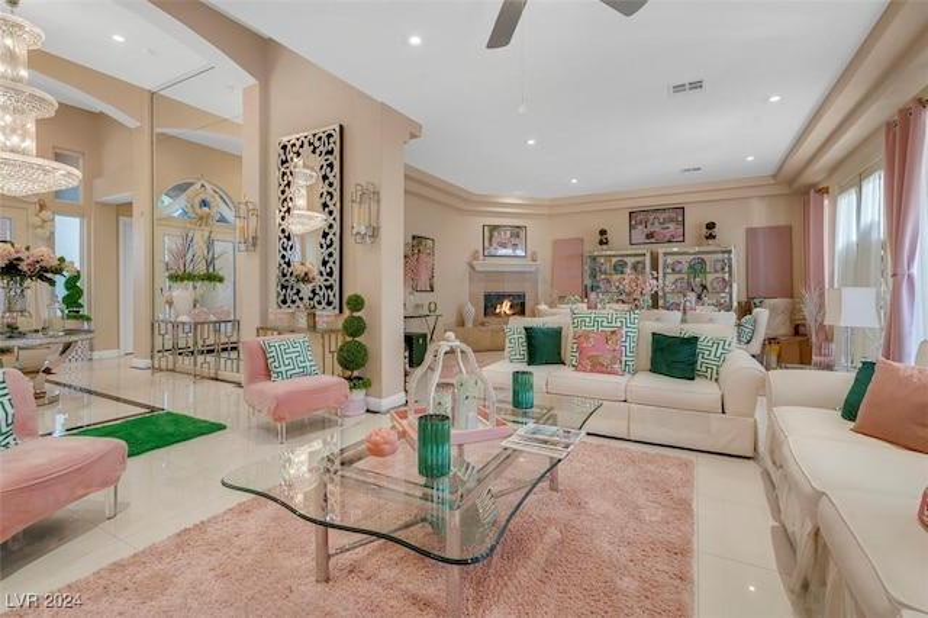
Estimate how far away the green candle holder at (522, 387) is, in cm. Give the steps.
Edges: (523, 370), (523, 410)
Real size ~ 24.1 cm
Size in pixels = 410 - 370 = 40 px
Focal length ~ 420 px
Depth = focal length * real size / size in pixels = 420 * 24.1 / 40 = 253.1 cm
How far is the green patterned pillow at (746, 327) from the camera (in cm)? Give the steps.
Edges: (747, 314), (745, 344)
Real size ~ 38.8 cm
Size in pixels = sqrt((747 - 745)**2 + (344 - 314)**2) = 30 px
Depth = focal length * real size / size in pixels = 420 * 38.8 / 30 = 543.2 cm
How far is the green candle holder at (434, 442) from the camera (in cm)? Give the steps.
Edges: (434, 413), (434, 480)
Real size ~ 26.0 cm
Size in pixels = 480 - 413 = 67 px
Depth = focal length * real size / size in pixels = 420 * 26.0 / 67 = 163.0 cm
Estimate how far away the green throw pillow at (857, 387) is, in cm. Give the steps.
Edges: (870, 360), (846, 420)
Real size ~ 34.4 cm
Size in pixels = sqrt((870 - 846)**2 + (420 - 360)**2) = 65 px
Depth = focal length * real size / size in pixels = 420 * 34.4 / 65 = 222.3 cm
